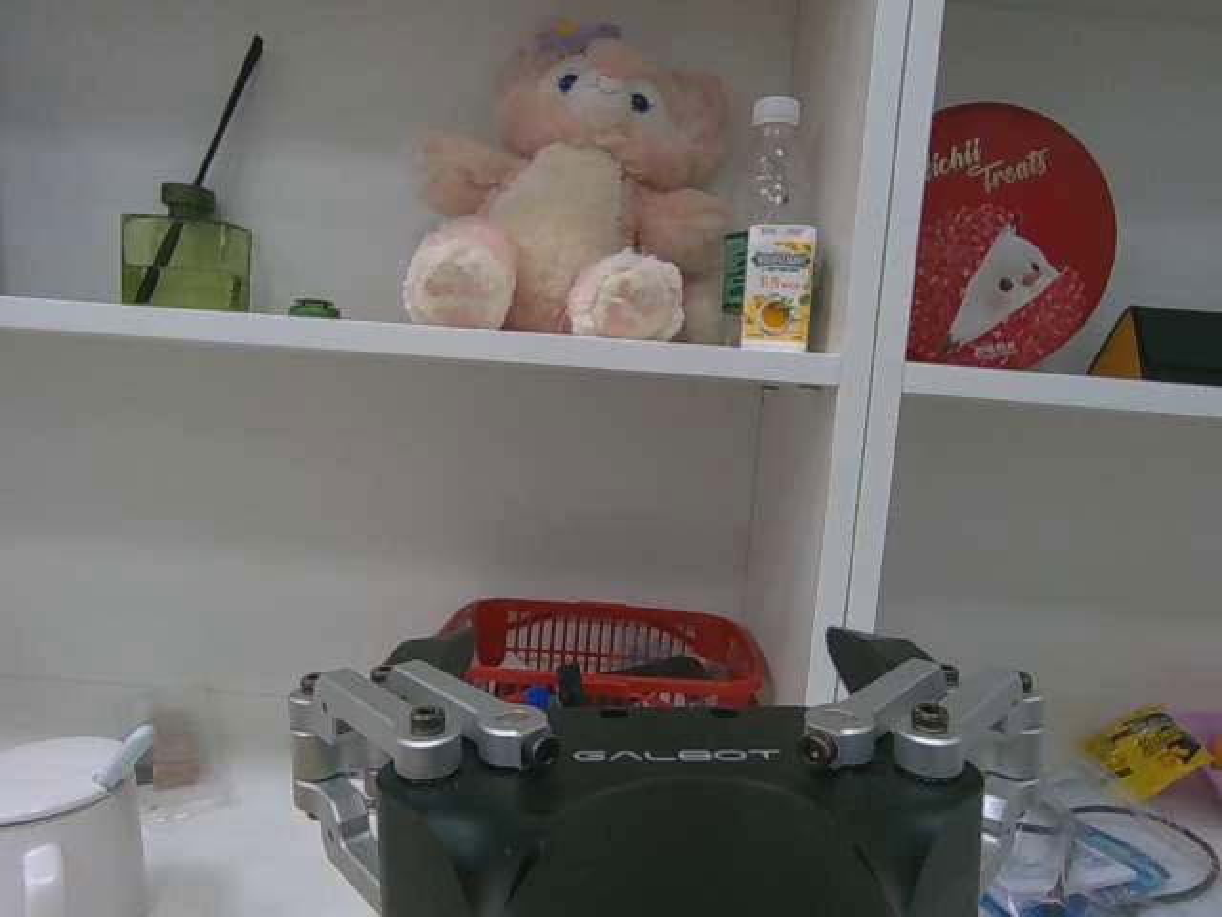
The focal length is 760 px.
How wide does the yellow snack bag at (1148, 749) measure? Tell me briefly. That'd be about 6.7cm.
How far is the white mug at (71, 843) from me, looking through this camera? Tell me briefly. Approximately 36.4cm.
